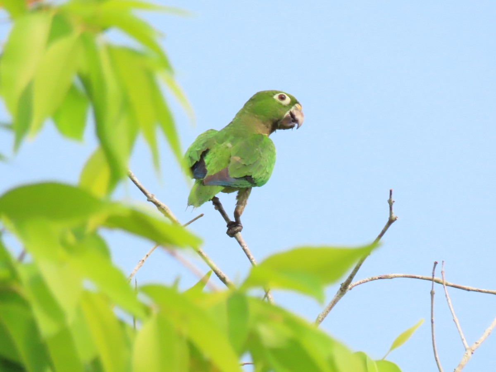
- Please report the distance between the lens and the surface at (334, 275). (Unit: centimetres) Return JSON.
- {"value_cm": 63.9}
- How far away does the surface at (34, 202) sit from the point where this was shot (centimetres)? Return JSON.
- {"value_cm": 62.3}
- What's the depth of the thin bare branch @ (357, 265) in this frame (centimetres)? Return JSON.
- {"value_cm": 104.8}
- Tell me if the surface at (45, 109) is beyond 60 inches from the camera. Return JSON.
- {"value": false}
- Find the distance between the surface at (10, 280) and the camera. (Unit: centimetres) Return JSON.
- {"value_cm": 63.4}
